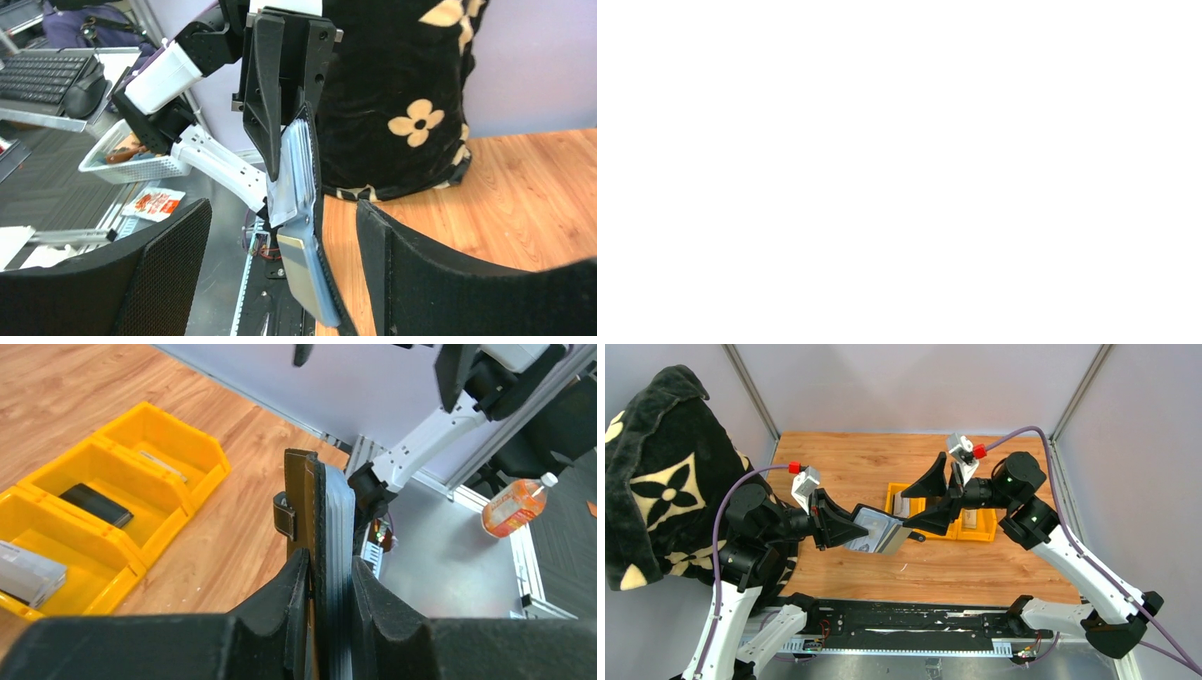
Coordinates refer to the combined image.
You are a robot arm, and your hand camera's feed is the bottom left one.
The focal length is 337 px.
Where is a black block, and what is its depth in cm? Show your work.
Pixel: (95, 504)
Edge pixels: (68, 488), (129, 521)
Size in pixels = √((129 - 68)² + (521 - 488)²) = 69 px
Real size ≈ 9.6 cm
Distance = focal length · real size / size in pixels = 337 · 9.6 / 69 = 46.9 cm
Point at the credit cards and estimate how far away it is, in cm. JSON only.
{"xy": [338, 521], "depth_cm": 11.0}
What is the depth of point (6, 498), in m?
0.396
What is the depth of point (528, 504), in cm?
80.7
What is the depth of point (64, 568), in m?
0.427
